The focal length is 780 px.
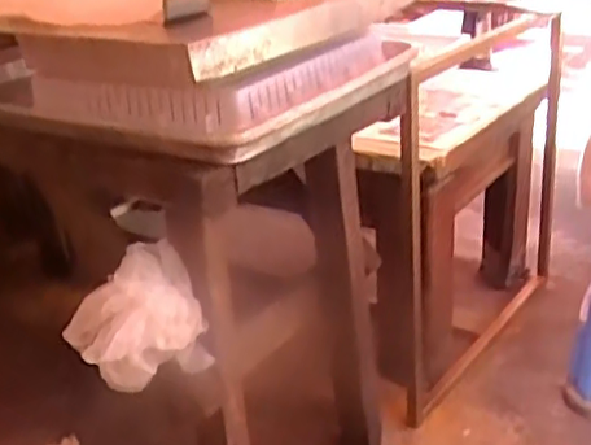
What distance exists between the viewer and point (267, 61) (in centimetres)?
82.2

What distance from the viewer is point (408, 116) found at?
3.640 feet

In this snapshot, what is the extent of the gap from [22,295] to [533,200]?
1.307 meters

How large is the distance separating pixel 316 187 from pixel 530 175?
0.953 m

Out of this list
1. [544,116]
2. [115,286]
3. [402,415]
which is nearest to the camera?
[115,286]

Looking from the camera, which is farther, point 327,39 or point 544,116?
point 544,116

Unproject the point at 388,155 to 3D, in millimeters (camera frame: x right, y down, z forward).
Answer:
(151, -110, 1278)

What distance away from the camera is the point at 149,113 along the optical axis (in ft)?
2.822

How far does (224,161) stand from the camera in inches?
30.51

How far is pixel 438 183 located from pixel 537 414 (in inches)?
16.18

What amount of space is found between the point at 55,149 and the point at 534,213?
1455 mm

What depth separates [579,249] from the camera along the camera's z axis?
2.226 m

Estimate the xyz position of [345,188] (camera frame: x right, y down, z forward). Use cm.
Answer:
(7.2, -4.9, 113.2)

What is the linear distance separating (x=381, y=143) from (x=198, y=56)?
604 millimetres

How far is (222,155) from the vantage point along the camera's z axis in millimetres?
769

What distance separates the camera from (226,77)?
2.588 feet

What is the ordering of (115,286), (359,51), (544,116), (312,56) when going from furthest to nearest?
(544,116) > (359,51) > (312,56) > (115,286)

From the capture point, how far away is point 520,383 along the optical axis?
1.410m

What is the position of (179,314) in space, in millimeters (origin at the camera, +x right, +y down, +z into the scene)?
(-130, 103, 878)

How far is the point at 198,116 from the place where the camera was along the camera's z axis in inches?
32.74

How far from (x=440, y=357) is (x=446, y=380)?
0.147ft

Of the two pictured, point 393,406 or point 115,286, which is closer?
point 115,286
